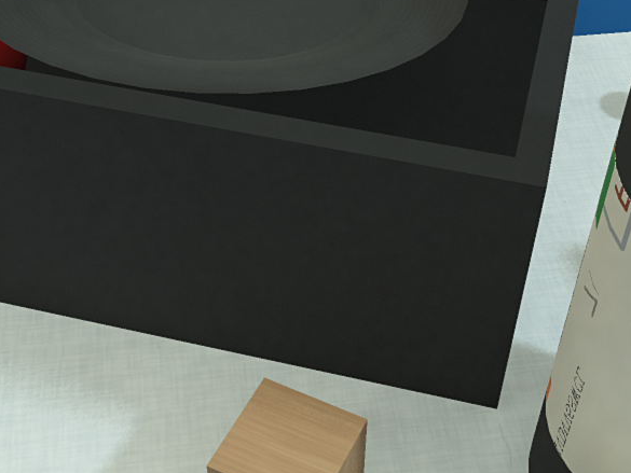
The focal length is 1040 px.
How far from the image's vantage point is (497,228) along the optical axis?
33.9 cm

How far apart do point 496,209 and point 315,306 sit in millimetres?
90

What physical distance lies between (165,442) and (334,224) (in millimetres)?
112

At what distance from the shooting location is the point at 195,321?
41.9cm

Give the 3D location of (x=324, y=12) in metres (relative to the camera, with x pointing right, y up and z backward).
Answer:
(0.004, 0.103, -0.477)

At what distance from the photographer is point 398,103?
0.535 m

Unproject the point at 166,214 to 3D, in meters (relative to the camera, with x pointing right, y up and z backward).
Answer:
(-0.054, 0.008, -0.378)

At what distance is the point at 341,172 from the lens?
0.340 metres

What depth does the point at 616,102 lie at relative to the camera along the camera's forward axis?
1.775 ft

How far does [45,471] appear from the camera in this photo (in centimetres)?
38.8

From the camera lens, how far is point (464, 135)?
1.700 feet

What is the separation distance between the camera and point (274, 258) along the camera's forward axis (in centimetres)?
37.9

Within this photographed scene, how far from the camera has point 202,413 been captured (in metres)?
0.406

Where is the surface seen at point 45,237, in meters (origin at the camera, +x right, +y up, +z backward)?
(-0.104, 0.000, -0.406)
